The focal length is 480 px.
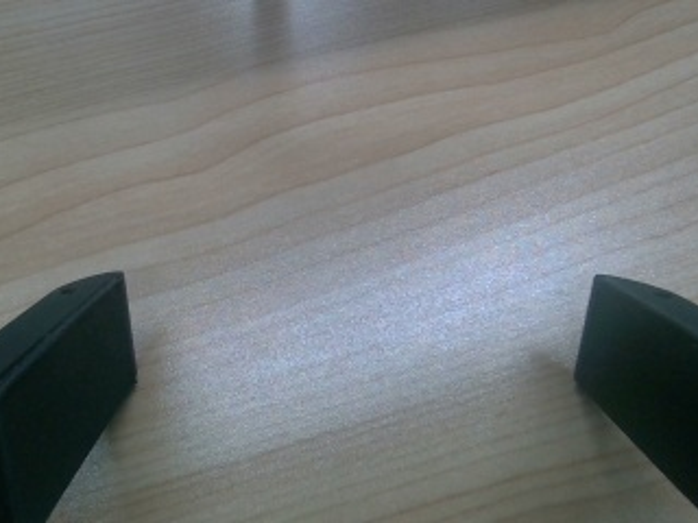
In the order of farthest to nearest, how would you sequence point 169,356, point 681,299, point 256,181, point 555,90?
1. point 555,90
2. point 256,181
3. point 169,356
4. point 681,299

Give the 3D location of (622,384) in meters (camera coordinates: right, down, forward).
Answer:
(0.043, 0.020, 0.078)

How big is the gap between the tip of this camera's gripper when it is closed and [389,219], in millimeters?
20

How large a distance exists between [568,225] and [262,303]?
7.7cm

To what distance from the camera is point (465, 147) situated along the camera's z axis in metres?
0.13

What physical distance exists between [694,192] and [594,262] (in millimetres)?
37

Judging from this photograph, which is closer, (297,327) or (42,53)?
(297,327)

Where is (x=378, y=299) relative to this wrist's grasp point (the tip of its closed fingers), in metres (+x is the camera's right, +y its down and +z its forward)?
(0.005, 0.001, -0.006)

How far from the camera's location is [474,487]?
0.09 m

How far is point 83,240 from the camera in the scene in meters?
0.11

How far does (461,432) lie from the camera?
9.6 centimetres

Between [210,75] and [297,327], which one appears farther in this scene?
[210,75]

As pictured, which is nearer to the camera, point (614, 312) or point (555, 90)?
point (614, 312)

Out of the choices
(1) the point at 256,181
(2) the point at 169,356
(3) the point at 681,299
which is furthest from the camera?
(1) the point at 256,181

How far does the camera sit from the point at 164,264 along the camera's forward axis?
4.22 inches

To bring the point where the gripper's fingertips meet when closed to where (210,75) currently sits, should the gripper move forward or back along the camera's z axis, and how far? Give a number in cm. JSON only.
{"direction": "forward", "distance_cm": 2.1}

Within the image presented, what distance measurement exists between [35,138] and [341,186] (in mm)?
83

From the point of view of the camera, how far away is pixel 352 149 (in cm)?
12.6

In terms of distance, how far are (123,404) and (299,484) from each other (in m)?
0.04

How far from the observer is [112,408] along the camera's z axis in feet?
0.25

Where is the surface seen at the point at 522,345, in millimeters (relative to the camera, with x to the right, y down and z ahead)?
(37, 18, 105)

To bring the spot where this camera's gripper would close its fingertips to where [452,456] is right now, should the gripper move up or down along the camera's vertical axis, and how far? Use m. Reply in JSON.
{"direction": "down", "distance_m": 0.031}

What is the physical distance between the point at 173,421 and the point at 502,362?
69 millimetres

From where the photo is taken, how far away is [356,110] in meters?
0.13

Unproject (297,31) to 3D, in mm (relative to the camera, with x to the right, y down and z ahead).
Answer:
(-16, -72, 146)

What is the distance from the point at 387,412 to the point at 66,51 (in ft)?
0.46

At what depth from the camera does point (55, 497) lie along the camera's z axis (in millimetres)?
60
